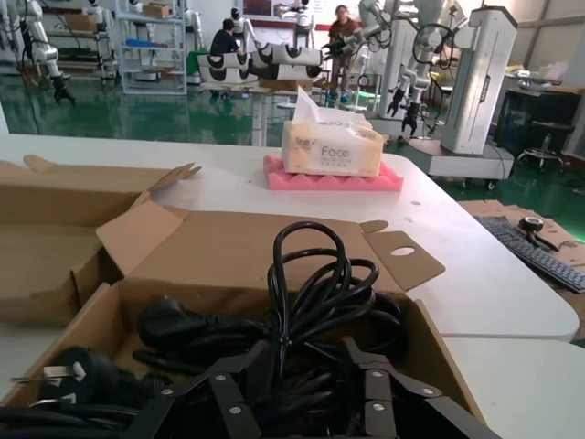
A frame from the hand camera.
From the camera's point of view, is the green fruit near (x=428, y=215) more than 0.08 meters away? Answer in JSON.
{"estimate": null}

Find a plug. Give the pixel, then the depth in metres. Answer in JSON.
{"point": [78, 373], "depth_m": 0.19}

